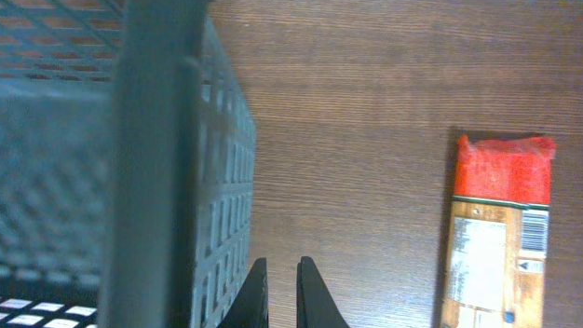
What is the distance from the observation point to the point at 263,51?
347mm

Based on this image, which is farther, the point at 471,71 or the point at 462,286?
the point at 471,71

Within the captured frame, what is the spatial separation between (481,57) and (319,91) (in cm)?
17.7

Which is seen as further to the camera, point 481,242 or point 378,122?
point 378,122

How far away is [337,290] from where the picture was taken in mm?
324

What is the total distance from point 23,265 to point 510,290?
0.500 m

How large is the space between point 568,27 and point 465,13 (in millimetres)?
105

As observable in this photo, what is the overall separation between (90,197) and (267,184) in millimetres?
192

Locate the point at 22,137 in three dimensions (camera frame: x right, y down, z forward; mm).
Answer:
(-301, -30, 332)

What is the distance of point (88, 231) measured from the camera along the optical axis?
1.056ft

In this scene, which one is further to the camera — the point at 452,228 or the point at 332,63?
the point at 332,63

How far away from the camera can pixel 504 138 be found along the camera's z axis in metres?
0.318

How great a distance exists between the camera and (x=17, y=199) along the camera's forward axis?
330 millimetres

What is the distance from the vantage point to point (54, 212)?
326 millimetres

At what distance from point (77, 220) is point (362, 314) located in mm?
323

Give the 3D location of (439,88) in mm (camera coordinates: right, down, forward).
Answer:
(160, -82, 327)

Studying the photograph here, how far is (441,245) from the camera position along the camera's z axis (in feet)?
1.041

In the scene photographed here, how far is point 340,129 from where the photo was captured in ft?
1.095

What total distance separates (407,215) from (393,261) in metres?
0.050

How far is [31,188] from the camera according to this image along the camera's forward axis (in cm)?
32.9

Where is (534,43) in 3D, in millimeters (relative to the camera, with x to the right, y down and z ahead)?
(259, -129, 322)
